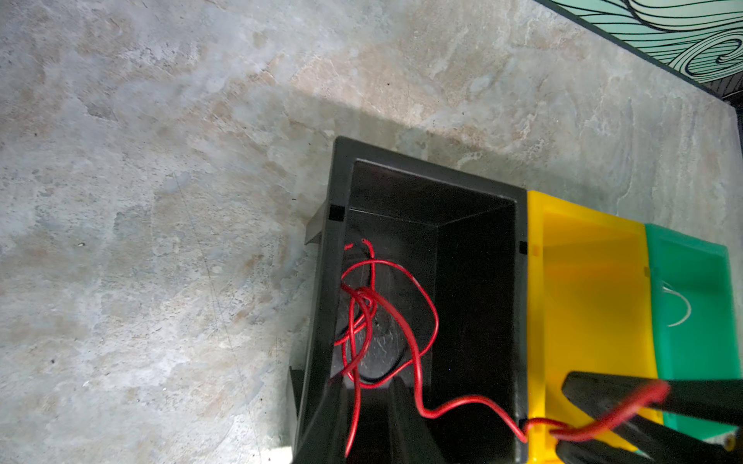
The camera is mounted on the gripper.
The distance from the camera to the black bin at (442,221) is 8 in.
